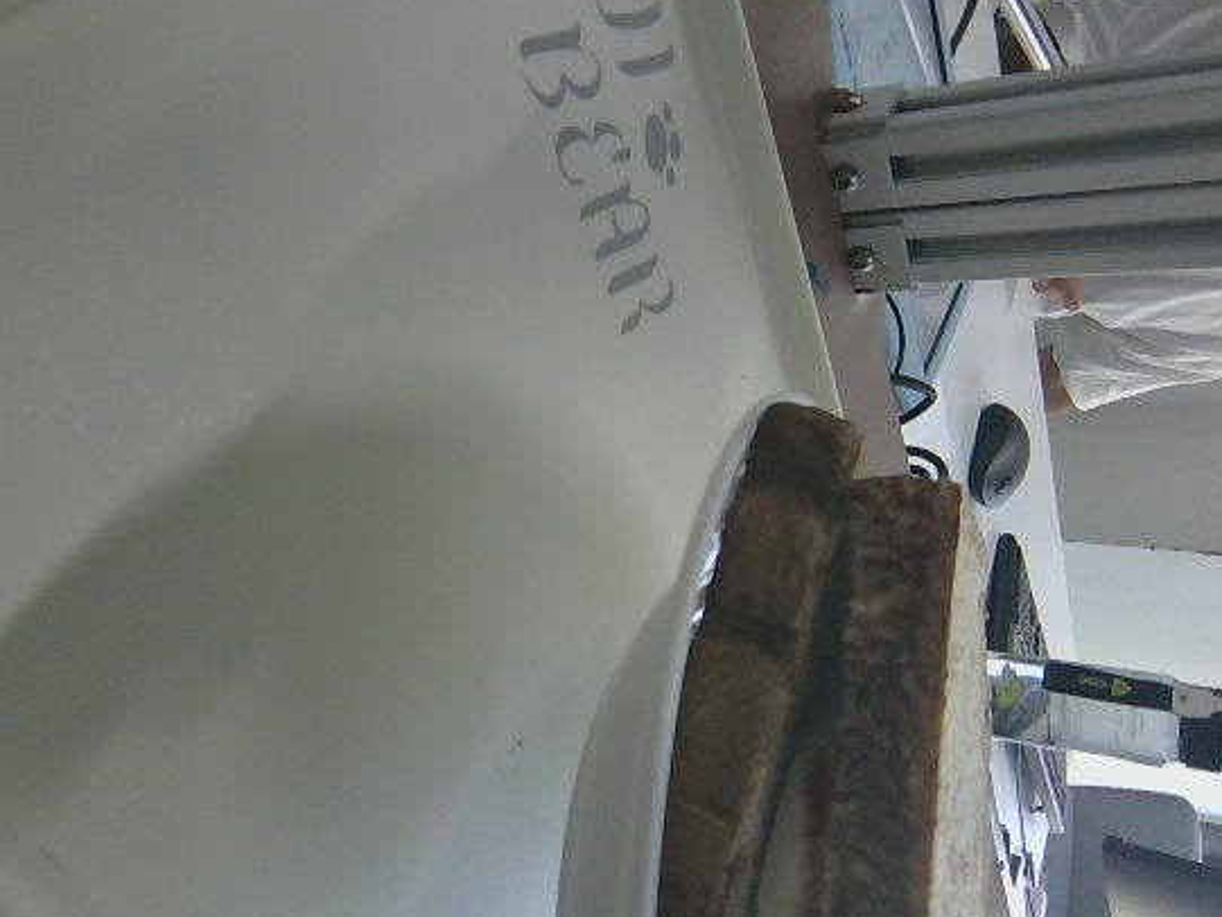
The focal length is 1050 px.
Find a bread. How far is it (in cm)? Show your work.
Position in the image: (836, 703)
Edge pixels: (680, 702), (986, 717)
Size in the image = sqrt((986 - 680)^2 + (717 - 702)^2) = 306 px
True size: about 4.5 cm
Depth = focal length * true size / size in the image = 1050 * 4.5 / 306 = 15.4 cm
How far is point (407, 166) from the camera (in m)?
0.20
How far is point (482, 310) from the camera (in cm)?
22.1
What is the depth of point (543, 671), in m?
0.24
